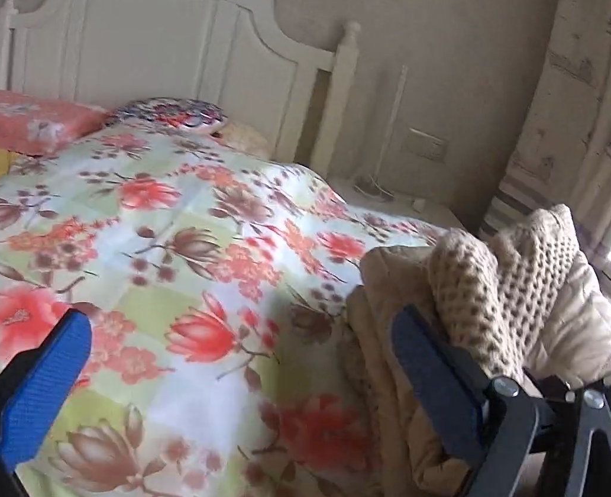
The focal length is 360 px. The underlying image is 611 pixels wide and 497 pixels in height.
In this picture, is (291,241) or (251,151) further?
(251,151)

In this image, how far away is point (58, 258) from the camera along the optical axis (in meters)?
0.243

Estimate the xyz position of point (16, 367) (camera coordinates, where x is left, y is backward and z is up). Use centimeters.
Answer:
(7.0, -6.7, -3.3)

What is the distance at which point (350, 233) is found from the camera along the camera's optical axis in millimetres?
556

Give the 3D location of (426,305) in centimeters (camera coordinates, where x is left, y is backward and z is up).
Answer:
(-8.5, -24.5, -4.1)

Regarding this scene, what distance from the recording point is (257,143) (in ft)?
3.808

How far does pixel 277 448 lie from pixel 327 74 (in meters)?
1.182

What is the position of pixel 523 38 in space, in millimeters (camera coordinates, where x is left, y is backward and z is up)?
(-908, -1079, 768)

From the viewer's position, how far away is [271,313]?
0.321 m

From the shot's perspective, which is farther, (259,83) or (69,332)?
(259,83)

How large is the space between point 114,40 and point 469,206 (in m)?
1.552

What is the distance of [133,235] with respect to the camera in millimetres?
308

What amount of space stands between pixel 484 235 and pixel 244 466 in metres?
1.166

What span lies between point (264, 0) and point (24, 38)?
1075mm

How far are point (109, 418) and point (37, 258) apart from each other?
147mm

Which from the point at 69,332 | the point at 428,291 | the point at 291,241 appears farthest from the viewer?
the point at 291,241

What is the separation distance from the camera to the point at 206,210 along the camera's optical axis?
384 millimetres

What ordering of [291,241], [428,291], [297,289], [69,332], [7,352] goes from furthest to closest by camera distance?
[291,241], [297,289], [428,291], [7,352], [69,332]

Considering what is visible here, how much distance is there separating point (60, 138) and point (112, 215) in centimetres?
81.6

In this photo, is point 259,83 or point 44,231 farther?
point 259,83

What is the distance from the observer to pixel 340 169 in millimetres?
1331

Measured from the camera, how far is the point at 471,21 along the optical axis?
1.070 m

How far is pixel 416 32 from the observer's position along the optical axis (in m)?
1.104
